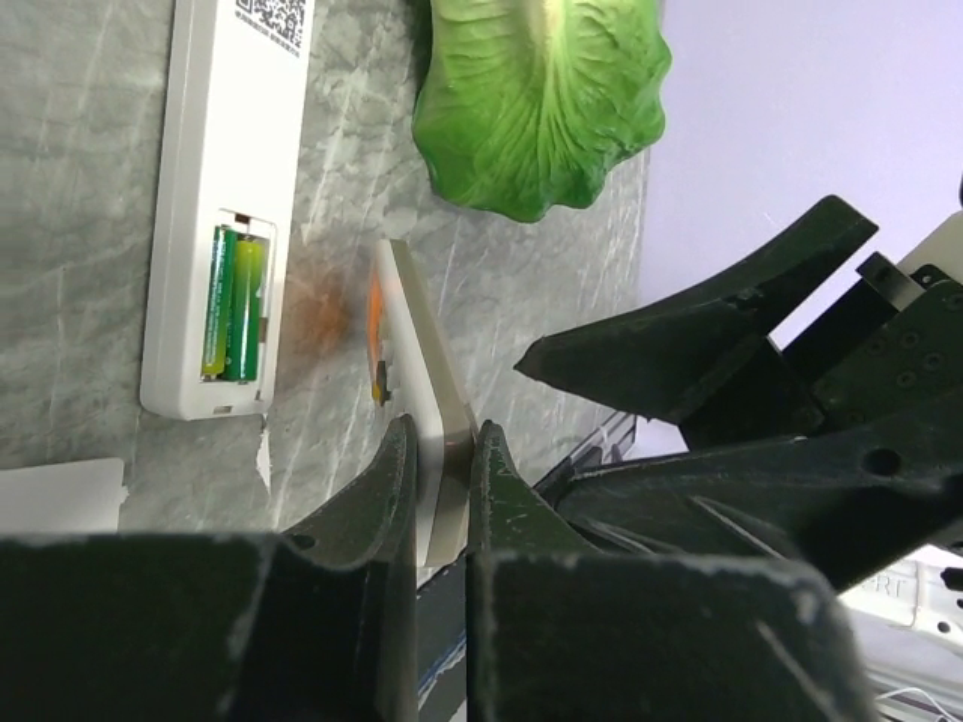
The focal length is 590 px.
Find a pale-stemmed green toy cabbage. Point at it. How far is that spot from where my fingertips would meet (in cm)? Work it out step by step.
Where the fingertips would meet: at (456, 435), depth ≈ 14.9 cm
Pale-stemmed green toy cabbage: at (539, 97), depth ≈ 25.0 cm
Ahead = object depth - fingertip depth = 25.0 - 14.9 = 10.1 cm
Right of the fingertips ≈ 3.1 cm
Down from the fingertips ≈ -13.2 cm
Distance = sqrt(ahead^2 + right^2 + down^2) = sqrt(10.1^2 + 3.1^2 + (-13.2)^2) = 16.9 cm
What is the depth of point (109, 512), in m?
0.167
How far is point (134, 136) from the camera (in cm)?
16.2
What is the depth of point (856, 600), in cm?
42.8
